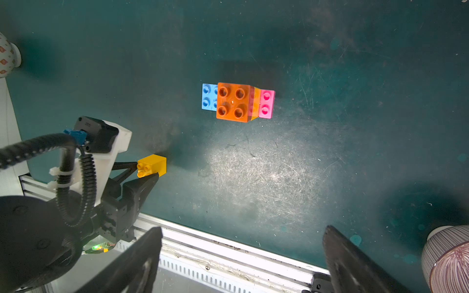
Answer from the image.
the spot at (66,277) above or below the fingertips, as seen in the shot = Below
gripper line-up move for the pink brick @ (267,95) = 3.6 cm right / 4.9 cm up
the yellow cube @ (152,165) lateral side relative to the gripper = Left
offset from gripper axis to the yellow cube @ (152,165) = 15.5 cm left / 7.5 cm down
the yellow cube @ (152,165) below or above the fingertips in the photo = Above
